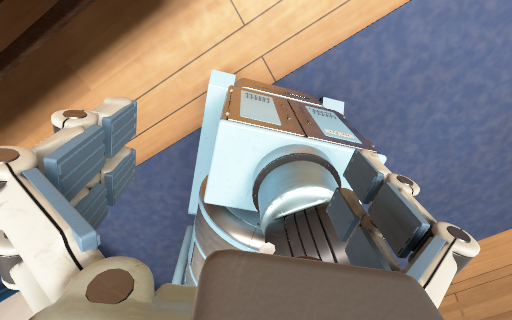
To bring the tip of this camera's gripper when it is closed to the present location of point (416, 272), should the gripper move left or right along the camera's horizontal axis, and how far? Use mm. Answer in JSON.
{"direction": "right", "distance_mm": 52}

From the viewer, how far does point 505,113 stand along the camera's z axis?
1206mm

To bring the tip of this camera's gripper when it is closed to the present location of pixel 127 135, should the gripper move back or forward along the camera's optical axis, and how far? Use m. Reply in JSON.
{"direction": "back", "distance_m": 0.025}

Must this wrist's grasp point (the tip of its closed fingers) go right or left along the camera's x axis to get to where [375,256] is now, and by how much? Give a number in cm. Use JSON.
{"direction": "right", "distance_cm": 6.1}

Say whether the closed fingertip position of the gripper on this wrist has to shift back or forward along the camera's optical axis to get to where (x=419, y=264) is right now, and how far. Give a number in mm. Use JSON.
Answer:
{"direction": "back", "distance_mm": 75}

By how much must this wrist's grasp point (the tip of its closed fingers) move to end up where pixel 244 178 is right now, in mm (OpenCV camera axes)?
(-20, 42, 457)

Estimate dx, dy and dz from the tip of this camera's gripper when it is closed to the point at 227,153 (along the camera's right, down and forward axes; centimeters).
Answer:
(-5.7, -1.6, 42.3)

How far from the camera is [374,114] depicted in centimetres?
118.5

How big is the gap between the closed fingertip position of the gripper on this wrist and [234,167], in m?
0.444

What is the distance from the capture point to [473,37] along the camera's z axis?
3.398ft

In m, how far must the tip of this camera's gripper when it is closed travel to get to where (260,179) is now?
0.401

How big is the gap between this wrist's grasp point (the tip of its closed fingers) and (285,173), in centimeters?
35.4

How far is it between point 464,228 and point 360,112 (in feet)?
3.619

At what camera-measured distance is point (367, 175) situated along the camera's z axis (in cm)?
13.1

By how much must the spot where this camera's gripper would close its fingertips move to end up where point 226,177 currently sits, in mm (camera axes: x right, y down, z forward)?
(-63, 40, 454)

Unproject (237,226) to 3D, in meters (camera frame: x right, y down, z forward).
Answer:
(-0.046, 0.164, 0.633)

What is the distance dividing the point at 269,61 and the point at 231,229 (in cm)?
73.5

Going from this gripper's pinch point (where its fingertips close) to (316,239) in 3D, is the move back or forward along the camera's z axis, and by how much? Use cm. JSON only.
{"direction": "forward", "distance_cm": 22.6}

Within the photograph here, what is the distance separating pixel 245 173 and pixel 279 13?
0.714m

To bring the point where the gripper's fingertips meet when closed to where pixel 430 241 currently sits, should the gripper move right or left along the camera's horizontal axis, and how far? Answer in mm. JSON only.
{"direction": "right", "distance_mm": 66}
